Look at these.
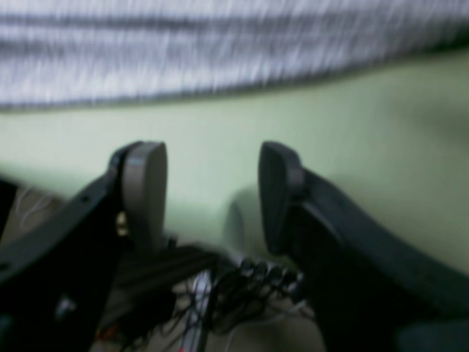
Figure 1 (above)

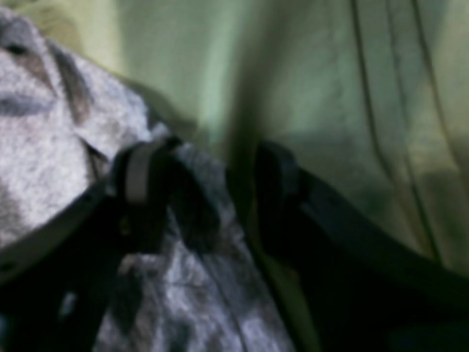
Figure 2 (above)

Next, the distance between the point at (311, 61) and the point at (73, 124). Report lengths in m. 0.116 metres.
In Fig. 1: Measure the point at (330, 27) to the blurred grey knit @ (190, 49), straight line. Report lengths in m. 0.102 metres.
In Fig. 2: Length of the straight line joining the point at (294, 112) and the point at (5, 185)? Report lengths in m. 0.150 metres.
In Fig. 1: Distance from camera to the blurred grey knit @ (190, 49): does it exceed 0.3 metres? Nope.
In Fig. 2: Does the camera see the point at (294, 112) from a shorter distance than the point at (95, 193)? Nope.
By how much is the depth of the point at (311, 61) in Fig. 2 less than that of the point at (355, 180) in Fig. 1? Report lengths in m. 0.051 metres.
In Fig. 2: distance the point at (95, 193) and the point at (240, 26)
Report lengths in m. 0.102 metres.
